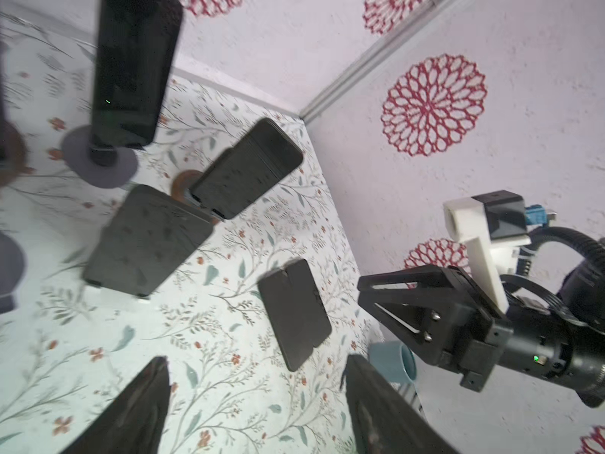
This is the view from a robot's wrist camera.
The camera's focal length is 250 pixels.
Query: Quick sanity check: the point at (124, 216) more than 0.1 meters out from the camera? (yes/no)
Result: Yes
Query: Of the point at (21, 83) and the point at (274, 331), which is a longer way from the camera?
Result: The point at (274, 331)
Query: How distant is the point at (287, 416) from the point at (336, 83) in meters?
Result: 0.744 meters
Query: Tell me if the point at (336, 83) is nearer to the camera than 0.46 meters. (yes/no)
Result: No
